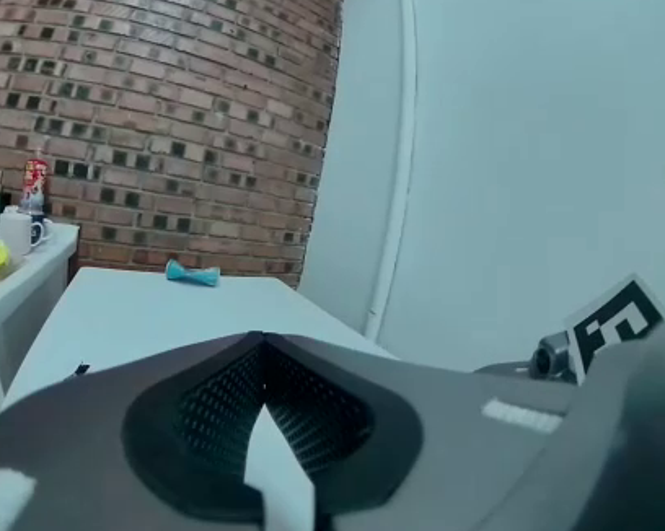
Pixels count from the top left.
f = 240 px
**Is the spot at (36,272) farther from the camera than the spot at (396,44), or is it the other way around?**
the spot at (396,44)

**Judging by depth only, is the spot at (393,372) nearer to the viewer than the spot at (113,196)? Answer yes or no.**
yes

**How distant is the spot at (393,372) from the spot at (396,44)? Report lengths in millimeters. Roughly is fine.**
984 mm

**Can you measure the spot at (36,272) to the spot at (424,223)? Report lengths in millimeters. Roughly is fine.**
900 mm

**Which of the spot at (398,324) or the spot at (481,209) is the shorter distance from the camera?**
the spot at (481,209)

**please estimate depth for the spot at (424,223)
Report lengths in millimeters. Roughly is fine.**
667 mm

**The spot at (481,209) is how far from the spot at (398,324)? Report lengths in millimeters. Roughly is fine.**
368 mm

